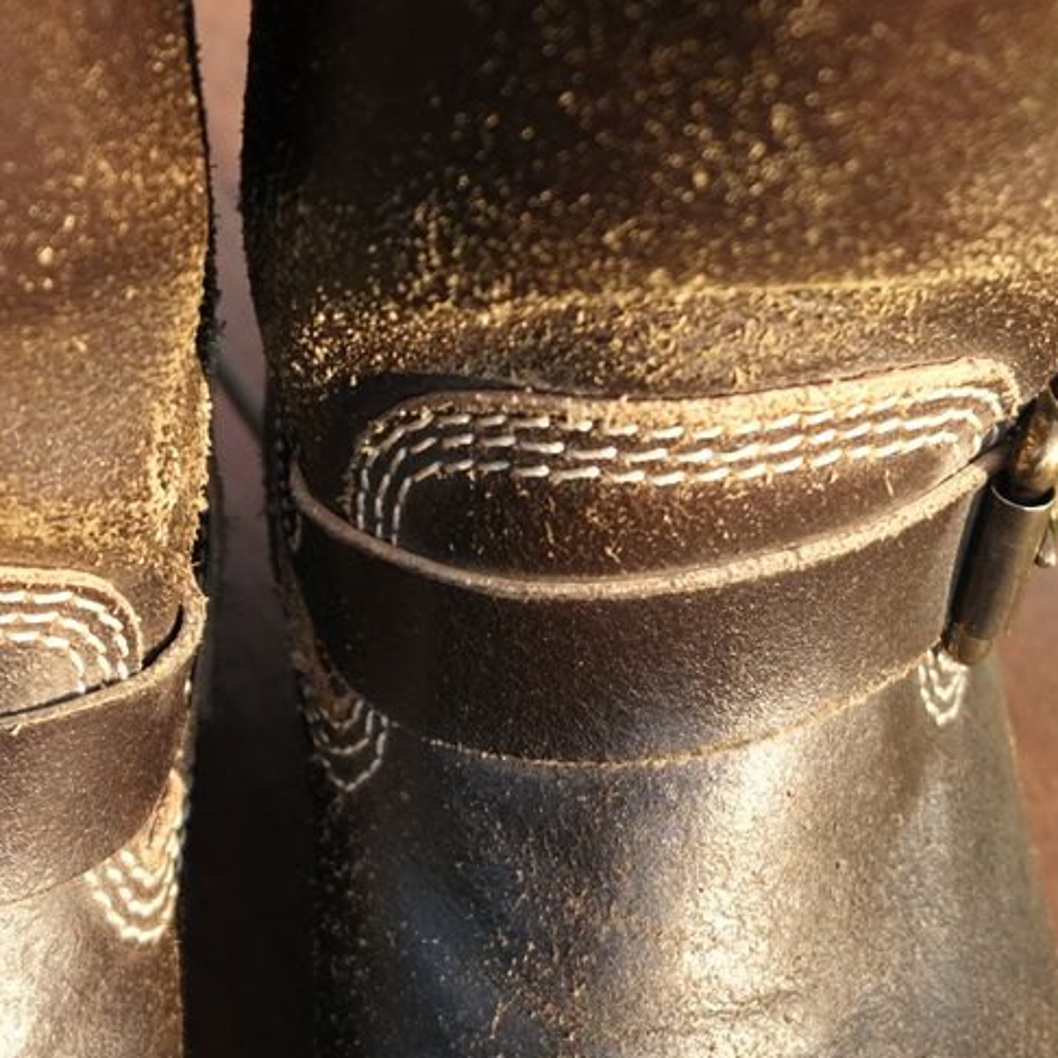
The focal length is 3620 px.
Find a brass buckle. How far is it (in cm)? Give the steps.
Location: (1011, 530)
Edges: (961, 665), (1056, 392)
Span in the image = √((1056 - 961)² + (665 - 392)²) = 289 px
Real span ≈ 3.5 cm
Depth = focal length · real span / span in the image = 3620 · 3.5 / 289 = 43.8 cm
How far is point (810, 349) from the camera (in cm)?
39.6
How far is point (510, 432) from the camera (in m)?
0.405
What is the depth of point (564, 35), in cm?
36.5
